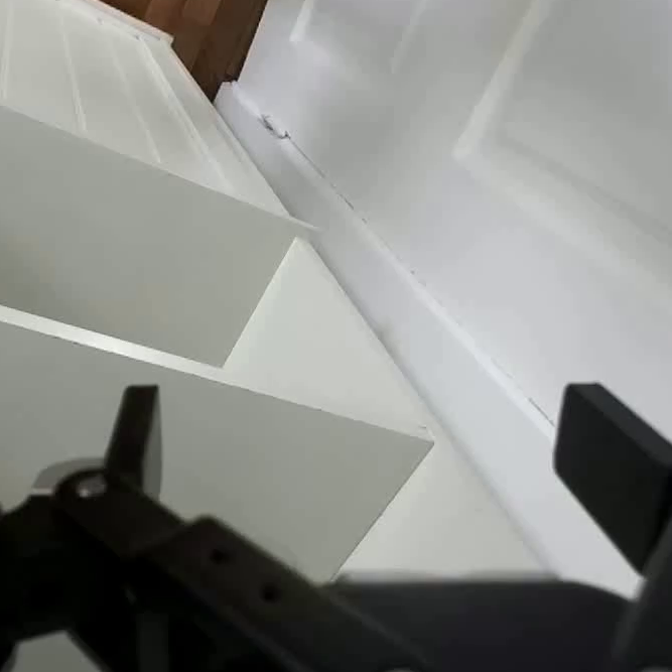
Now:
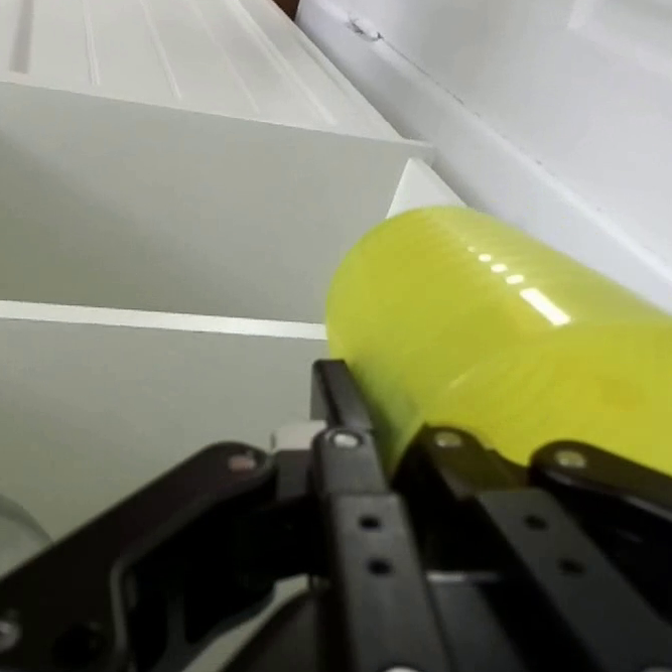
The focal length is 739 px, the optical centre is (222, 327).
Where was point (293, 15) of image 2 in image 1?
[211, 99]
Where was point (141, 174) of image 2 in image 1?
[29, 194]
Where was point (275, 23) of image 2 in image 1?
[192, 98]
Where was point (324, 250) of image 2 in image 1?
[200, 310]
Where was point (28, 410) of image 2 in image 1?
out of view
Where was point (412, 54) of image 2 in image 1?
[313, 157]
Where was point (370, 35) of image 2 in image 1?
[278, 133]
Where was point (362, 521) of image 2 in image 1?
on the gripper
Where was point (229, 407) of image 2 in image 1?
[71, 426]
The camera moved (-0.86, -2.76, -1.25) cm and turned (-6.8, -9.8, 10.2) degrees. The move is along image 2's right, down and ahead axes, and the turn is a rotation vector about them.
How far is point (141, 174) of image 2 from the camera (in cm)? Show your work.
Same point in image 1: (29, 194)
Lens distortion: small
Without the rotation = (29, 194) rotated by (6.8, 9.8, -10.2) degrees = (128, 133)
Shift in y = 133 − 174 = -41 px
Pixels from centre = 133 − 327 = -194 px
Depth = (focal length × move down − pixels from centre × move ahead) ÷ shift = (739 × (-2.76) − (-194) × (-1.25)) ÷ (-41) = (-2039.64 − 242.5) ÷ (-41) = -2282.14 ÷ (-41) = 55.7 cm
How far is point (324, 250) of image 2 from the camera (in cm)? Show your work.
Same point in image 1: (200, 310)
Lens distortion: small
Without the rotation = (200, 310) rotated by (6.8, 9.8, -10.2) degrees = (316, 214)
Shift in y = 214 − 250 = -36 px
Pixels from centre = 214 − 327 = -113 px
Depth = (focal length × move down − pixels from centre × move ahead) ÷ shift = (739 × (-2.76) − (-113) × (-1.25)) ÷ (-36) = (-2039.64 − 141.25) ÷ (-36) = -2180.89 ÷ (-36) = 60.6 cm
